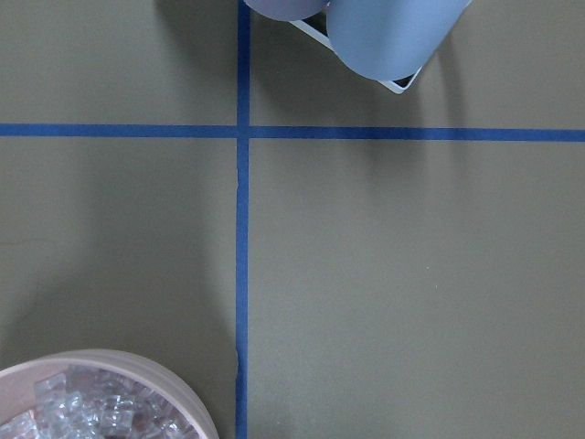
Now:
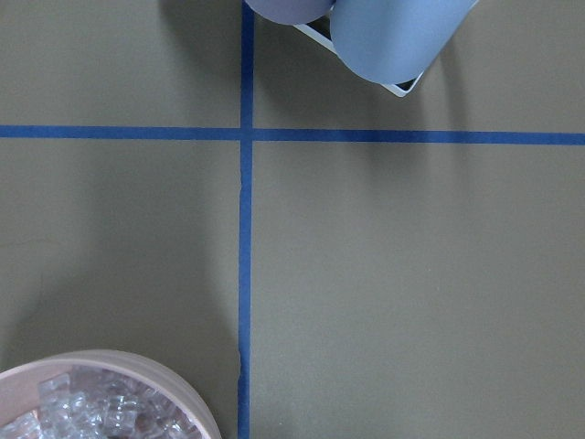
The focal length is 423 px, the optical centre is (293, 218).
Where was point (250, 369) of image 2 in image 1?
[248, 368]
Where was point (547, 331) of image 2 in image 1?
[546, 329]
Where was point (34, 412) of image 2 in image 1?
[30, 411]
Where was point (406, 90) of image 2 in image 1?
[403, 86]
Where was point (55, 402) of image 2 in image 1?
[51, 402]
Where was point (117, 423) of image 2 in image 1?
[114, 423]
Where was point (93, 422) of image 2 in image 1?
[90, 422]
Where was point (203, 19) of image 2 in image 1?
[199, 16]
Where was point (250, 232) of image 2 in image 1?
[248, 231]
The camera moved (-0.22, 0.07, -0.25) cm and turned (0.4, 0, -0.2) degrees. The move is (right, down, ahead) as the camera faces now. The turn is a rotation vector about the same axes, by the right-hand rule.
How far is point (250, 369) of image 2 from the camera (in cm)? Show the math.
Match in image 1: (248, 368)
Lens distortion: small
Corrected for the turn = (248, 368) rotated by (-0.4, 0, 0.2) degrees = (247, 371)
Disparity in x = 247 - 250 = -3 px, too small to triangulate
Estimated depth ≈ 35.8 cm
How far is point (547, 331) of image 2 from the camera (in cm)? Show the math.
Match in image 1: (546, 329)
Lens distortion: small
Corrected for the turn = (546, 329) rotated by (-0.4, 0, 0.2) degrees = (546, 333)
Disparity in y = 333 - 331 = 2 px, too small to triangulate
Estimated depth ≈ 36.2 cm
